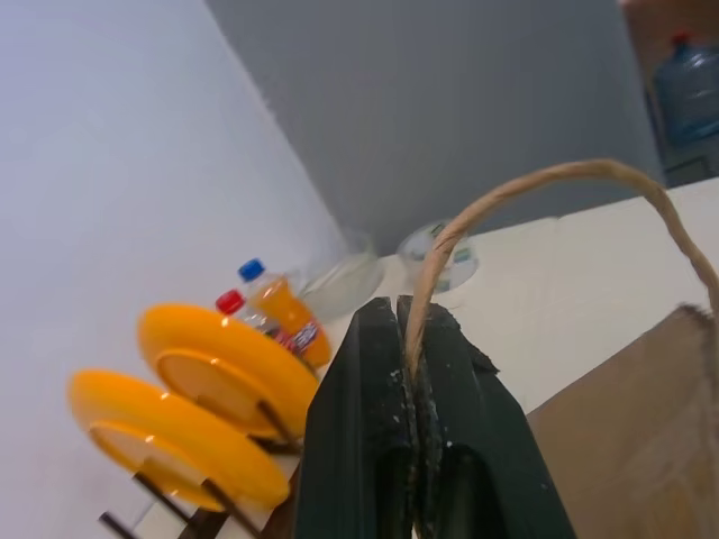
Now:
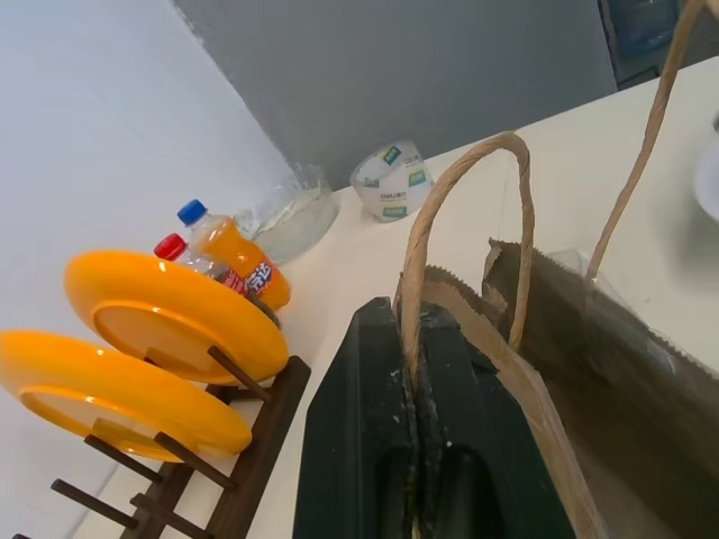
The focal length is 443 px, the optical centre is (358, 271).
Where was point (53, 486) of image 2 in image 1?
[99, 519]
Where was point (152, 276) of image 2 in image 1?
[212, 330]
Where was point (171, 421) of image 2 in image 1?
[217, 468]
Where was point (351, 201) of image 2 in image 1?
[395, 269]
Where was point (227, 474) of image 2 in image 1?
[260, 528]
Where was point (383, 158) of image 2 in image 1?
[430, 233]
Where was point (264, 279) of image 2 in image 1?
[309, 337]
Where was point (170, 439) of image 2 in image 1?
[214, 487]
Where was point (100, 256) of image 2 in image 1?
[173, 308]
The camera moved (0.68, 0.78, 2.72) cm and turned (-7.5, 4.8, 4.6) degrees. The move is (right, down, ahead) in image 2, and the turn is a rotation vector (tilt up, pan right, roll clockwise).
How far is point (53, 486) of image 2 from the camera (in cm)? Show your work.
Same point in image 1: (99, 519)
Lens distortion: small
Corrected for the turn = (99, 519) rotated by (7.5, -4.8, -4.6) degrees = (85, 478)
Shift in x = 85 - 53 = 32 px
Pixels from centre = 85 - 358 = -273 px
Depth = (focal length × move right - pixels from centre × move ahead) / shift = (443 × 0.68 - (-273) × 2.72) / 32 = (301.24 - (-742.56)) / 32 = 1043.8 / 32 = 32.6 cm
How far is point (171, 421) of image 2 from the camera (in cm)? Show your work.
Same point in image 1: (217, 468)
Lens distortion: small
Corrected for the turn = (217, 468) rotated by (7.5, -4.8, -4.6) degrees = (197, 418)
Shift in x = 197 - 171 = 26 px
Pixels from centre = 197 - 358 = -161 px
Depth = (focal length × move right - pixels from centre × move ahead) / shift = (443 × 0.68 - (-161) × 2.72) / 26 = (301.24 - (-437.92)) / 26 = 739.16 / 26 = 28.4 cm
